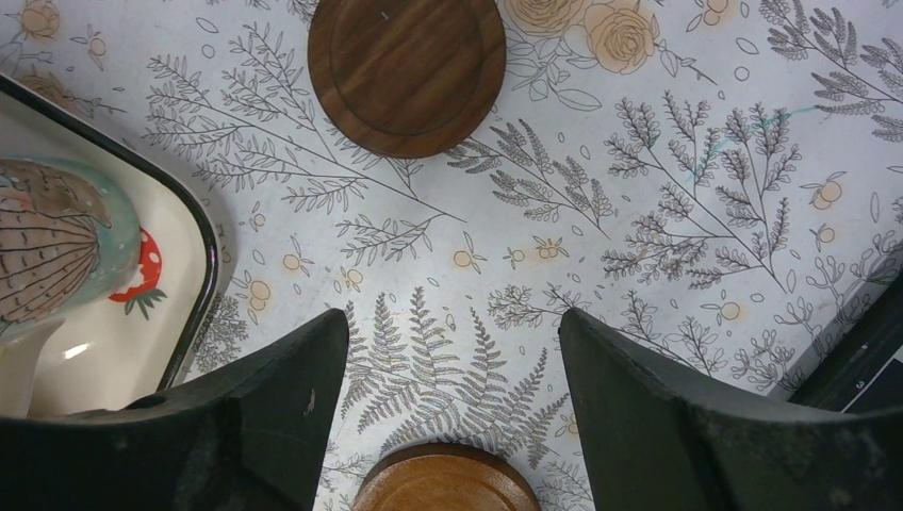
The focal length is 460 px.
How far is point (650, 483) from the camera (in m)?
0.081
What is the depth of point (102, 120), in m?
0.229
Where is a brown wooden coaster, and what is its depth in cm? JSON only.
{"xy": [406, 55], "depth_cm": 20.6}
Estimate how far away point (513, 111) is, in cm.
21.3
